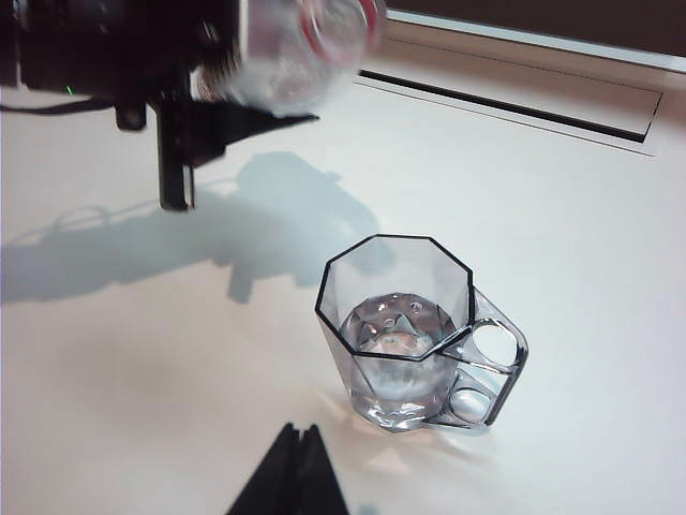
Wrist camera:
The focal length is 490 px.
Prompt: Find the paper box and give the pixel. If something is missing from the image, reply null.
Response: null

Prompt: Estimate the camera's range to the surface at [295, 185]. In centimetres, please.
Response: 46.1 cm

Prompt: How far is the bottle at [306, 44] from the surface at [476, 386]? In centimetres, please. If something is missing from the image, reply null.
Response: 21.1 cm

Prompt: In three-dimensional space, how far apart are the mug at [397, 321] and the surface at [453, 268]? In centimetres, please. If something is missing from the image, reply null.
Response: 7.5 cm

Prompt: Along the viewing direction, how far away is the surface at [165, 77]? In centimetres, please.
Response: 22.5 cm

